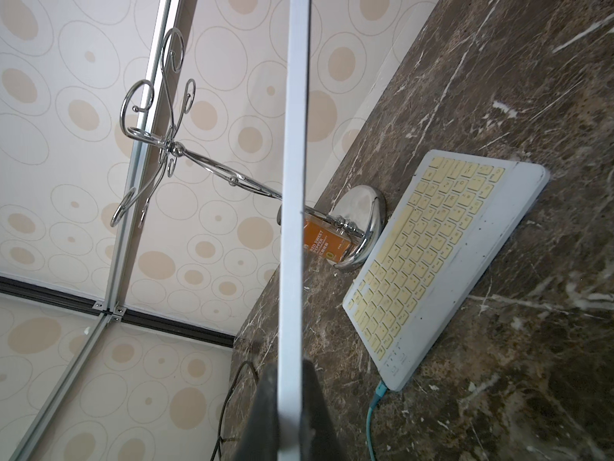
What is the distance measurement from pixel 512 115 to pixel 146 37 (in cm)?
59.9

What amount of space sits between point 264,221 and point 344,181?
26.9 centimetres

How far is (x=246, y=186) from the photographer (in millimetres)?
362

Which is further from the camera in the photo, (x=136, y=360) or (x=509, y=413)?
(x=136, y=360)

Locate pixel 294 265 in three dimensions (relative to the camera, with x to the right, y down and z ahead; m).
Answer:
(-0.004, 0.010, 0.077)

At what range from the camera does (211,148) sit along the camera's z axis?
23.58 inches

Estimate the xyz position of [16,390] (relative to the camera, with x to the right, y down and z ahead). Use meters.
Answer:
(-0.694, 0.354, 0.563)

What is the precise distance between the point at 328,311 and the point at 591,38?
0.412 meters

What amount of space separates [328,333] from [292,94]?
39.9cm

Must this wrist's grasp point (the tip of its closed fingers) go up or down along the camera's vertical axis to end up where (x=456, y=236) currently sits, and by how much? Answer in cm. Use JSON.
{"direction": "up", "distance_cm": 4.4}

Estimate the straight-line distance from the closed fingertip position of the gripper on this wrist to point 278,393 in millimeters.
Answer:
24

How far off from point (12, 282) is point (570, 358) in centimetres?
114.2

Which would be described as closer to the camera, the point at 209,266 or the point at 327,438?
the point at 327,438

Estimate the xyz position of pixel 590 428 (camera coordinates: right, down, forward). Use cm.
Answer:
(16.8, 11.0, 16.7)

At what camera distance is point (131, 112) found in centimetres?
52.8

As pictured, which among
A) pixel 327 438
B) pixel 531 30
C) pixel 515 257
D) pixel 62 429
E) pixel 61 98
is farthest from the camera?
pixel 62 429

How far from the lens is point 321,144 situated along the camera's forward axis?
0.632 m

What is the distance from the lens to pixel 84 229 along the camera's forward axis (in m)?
0.648

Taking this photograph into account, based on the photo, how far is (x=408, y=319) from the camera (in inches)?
11.78

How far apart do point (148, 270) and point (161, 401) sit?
0.352m

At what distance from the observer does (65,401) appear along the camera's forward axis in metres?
0.598

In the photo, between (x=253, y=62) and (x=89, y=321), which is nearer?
(x=253, y=62)

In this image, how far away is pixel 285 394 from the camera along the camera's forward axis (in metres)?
0.072

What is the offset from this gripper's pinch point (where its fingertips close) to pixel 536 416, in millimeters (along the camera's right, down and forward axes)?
(162, 68, 92)

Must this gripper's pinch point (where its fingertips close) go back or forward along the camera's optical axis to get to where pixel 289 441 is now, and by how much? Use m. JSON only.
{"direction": "back", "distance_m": 0.026}

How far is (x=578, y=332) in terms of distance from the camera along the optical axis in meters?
0.184

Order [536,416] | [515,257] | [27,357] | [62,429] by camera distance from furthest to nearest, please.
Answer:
[27,357] → [62,429] → [515,257] → [536,416]
